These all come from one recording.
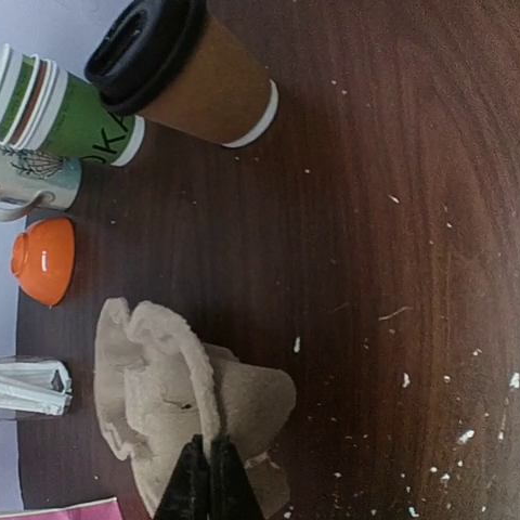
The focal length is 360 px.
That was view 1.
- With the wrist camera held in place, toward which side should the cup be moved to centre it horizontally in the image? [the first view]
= right
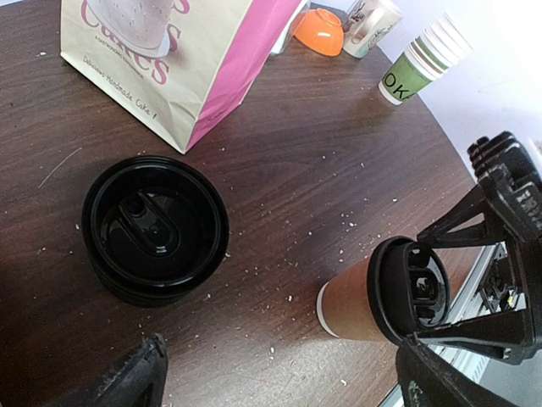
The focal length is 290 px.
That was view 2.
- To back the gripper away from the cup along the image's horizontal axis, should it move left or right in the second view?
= left
